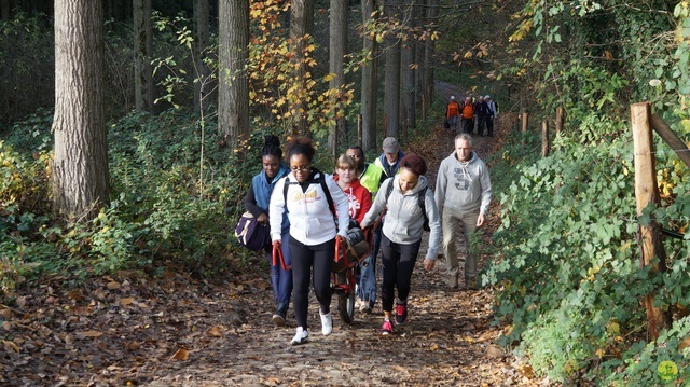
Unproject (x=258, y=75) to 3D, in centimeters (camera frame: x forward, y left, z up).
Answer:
(1364, 157, 213)

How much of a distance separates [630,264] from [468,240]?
3.92 metres

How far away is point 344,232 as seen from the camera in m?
7.20

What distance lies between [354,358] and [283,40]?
8267mm

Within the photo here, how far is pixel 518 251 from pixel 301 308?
228 centimetres

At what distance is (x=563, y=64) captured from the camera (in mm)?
13430

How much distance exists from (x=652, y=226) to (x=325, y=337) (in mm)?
3416

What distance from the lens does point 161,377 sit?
6.33m

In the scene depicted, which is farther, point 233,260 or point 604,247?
point 233,260

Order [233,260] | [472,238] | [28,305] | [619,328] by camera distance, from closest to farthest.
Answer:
[619,328] < [28,305] < [472,238] < [233,260]

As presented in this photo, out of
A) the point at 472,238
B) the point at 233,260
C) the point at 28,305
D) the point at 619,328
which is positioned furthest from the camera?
the point at 233,260

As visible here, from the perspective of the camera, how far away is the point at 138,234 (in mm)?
9336

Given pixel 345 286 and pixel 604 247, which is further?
pixel 345 286

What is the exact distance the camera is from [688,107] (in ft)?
21.9

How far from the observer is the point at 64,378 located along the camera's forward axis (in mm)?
6211

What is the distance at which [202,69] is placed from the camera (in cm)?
2617

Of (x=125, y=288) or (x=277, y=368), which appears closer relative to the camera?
(x=277, y=368)

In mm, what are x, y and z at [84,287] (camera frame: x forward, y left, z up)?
(8203, 2832, -1020)

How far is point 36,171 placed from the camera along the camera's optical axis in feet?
32.1

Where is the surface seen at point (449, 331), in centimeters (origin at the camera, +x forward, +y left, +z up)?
(848, -117, -155)

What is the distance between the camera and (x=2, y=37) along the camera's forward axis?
23.5 meters

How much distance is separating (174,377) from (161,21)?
725 centimetres

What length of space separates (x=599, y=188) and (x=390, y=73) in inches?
741
